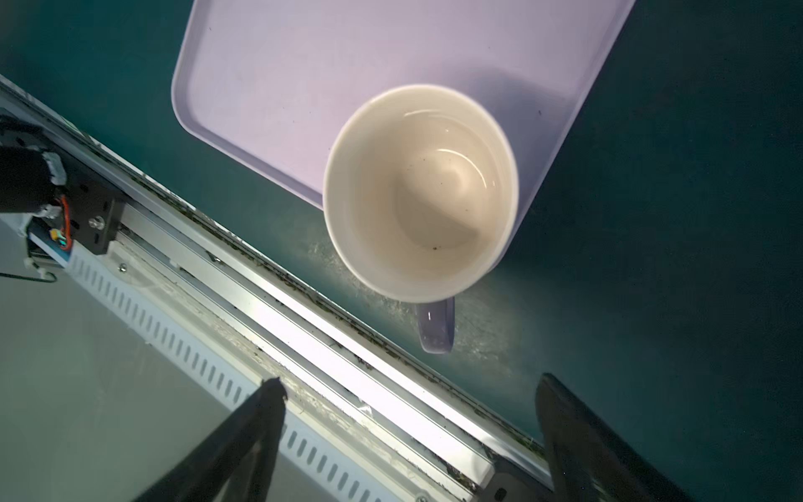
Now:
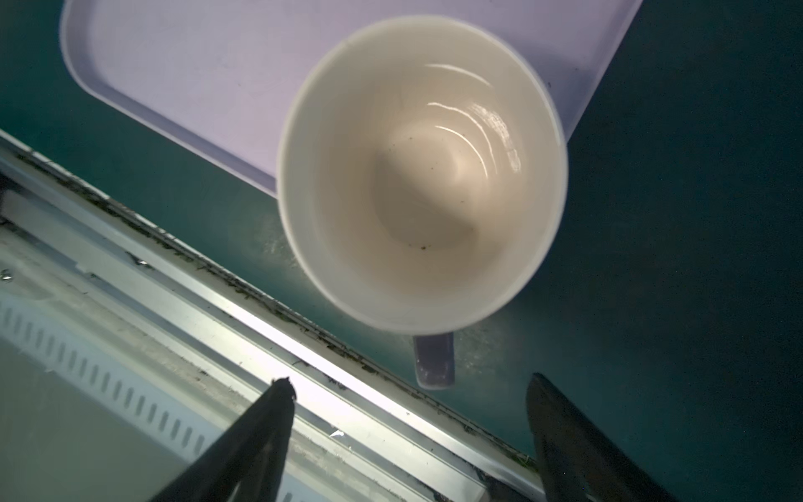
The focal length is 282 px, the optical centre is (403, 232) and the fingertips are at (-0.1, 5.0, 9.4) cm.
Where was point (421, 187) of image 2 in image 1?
[433, 199]
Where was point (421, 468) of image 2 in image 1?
[435, 441]
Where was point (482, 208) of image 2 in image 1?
[482, 215]
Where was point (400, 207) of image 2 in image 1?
[415, 215]
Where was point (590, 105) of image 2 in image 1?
[574, 126]
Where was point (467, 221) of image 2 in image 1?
[471, 226]
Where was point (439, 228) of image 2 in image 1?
[448, 232]
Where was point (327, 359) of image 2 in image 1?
[357, 342]
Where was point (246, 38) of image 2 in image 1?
[301, 85]
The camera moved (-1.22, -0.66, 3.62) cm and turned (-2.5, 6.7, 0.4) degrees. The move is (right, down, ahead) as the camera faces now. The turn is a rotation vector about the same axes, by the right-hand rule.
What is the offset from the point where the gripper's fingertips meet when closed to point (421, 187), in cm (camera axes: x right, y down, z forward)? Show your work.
In image 1: (433, 199)
Lens distortion: small
With the camera's turn undone = (433, 199) rotated by (2.5, -6.7, -0.4) degrees = (400, 187)
Disparity in x = 400 - 421 = -21 px
Pixels from centre = 400 - 403 = -3 px
Depth = (focal length * move right - pixels from centre * move ahead) / disparity = (282 * (-1.22) - (-3) * 3.62) / (-21) = (-344.04 - (-10.86)) / (-21) = -333.18 / (-21) = 15.9 cm
Right of the camera = (x - centre x) * depth / focal length = (421 - 403) * 15.9 / 282 = 1.0 cm
Down from the camera = (y - centre y) * depth / focal length = (187 - 232) * 15.9 / 282 = -2.5 cm
Offset = (right, down, depth) - fingertips = (1.0, -2.5, 15.9) - (-0.1, 5.0, 9.4) = (1.1, -7.5, 6.5) cm
Is that point where the fingertips would close? no
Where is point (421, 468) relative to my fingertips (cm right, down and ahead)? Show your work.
In image 1: (435, 441)
Lens distortion: small
With the camera's turn undone = (435, 441) rotated by (2.5, -6.7, -0.4) degrees = (403, 421)
Disparity in y = 421 - 468 = -47 px
Pixels from centre = 421 - 232 = 189 px
Depth = (focal length * move down - pixels from centre * move ahead) / disparity = (282 * (-0.66) - 189 * 3.62) / (-47) = (-186.12 - 684.18) / (-47) = -870.3 / (-47) = 18.5 cm
Right of the camera ~ 1.2 cm
Down from the camera ~ 14.6 cm
Offset = (right, down, depth) - fingertips = (1.2, 14.6, 18.5) - (-0.1, 5.0, 9.4) = (1.3, 9.6, 9.1) cm
Is that point where the fingertips would close? no
